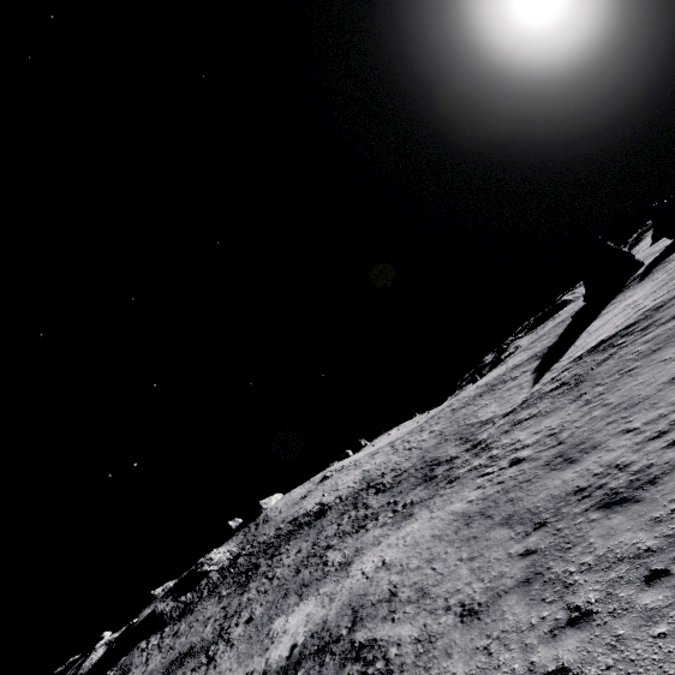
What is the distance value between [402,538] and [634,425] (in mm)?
11654

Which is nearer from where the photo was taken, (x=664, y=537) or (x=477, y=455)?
(x=664, y=537)

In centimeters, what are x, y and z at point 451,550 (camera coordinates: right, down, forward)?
(387, 728, 1276)

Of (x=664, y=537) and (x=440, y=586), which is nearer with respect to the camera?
(x=664, y=537)

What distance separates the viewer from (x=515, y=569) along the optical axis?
8.69m

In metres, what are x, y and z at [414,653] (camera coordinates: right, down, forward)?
(1.81, 7.37, 8.66)

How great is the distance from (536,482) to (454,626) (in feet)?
19.2

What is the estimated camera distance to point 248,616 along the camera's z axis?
2711cm

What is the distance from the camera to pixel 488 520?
12.7 metres

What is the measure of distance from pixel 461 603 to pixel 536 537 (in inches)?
96.6

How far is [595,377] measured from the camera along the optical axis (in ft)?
59.6

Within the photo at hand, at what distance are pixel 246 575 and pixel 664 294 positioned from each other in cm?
4380

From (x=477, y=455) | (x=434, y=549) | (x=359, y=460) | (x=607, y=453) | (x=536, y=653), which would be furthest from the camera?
(x=359, y=460)

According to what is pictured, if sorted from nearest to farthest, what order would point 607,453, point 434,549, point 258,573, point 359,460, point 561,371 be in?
point 607,453 → point 434,549 → point 561,371 → point 258,573 → point 359,460

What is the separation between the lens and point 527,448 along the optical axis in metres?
16.5

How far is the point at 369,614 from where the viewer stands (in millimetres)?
12898

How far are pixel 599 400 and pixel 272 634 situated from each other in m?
20.3

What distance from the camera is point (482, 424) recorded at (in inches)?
1201

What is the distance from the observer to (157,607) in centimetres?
4911

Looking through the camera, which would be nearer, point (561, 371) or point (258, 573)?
point (561, 371)

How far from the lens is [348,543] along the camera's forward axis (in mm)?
26337

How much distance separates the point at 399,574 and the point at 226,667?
1470 cm

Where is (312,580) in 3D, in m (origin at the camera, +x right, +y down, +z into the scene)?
(-1.56, 15.80, 24.33)
